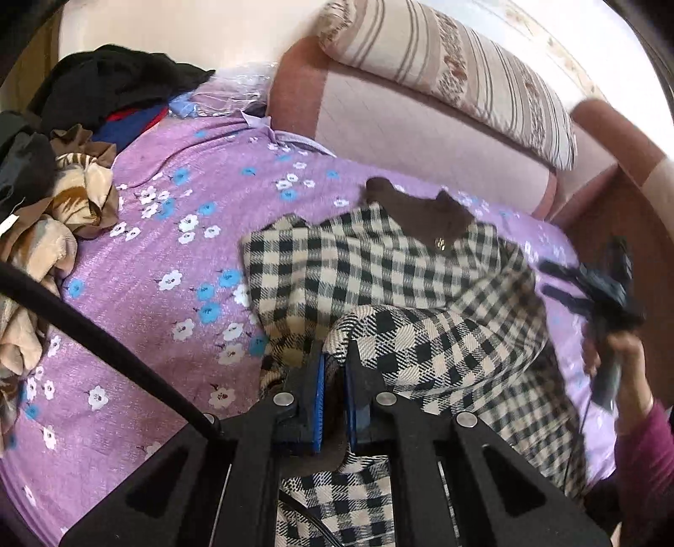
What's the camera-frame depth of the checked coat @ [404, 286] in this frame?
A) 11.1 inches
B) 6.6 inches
A
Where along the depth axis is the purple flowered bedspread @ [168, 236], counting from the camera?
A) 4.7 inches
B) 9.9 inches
B
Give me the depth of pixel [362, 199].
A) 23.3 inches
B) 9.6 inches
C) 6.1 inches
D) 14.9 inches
D
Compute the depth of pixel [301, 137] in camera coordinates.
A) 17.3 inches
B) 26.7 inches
A
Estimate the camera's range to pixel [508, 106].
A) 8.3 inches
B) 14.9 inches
B
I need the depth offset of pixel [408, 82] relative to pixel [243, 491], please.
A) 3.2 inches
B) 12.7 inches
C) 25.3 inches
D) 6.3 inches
B
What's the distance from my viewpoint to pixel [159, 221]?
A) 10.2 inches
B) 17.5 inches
A
